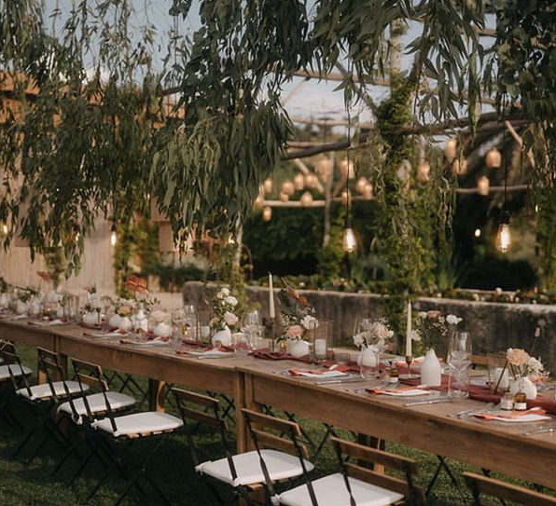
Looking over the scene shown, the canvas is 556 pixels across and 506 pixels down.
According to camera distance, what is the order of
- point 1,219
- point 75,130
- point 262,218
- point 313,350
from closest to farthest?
point 313,350 < point 75,130 < point 1,219 < point 262,218

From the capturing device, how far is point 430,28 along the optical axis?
291 cm

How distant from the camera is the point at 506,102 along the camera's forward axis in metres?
2.90

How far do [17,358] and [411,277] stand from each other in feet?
14.7

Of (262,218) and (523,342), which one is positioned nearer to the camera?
(523,342)

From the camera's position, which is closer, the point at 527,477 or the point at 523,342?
the point at 527,477

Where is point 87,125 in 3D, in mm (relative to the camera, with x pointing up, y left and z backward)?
(983, 1466, -6447)

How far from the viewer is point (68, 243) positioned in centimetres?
674

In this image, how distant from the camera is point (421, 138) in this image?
9.25 m

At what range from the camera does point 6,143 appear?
7.20m

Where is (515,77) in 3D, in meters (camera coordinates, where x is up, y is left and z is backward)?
(0.58, -0.78, -2.71)

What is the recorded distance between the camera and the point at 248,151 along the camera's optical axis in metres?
4.24

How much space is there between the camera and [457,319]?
3.82 meters

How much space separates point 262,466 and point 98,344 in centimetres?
261

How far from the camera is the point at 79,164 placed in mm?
6493

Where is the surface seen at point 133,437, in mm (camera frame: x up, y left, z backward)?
(-976, 761, -4408)

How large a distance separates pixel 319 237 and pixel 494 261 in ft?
13.9

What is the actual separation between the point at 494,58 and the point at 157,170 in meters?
2.03

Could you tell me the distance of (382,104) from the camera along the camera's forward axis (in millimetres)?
8414

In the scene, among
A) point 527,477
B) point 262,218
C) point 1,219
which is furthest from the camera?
point 262,218

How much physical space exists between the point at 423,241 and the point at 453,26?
9408 mm

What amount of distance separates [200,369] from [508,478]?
1.98m
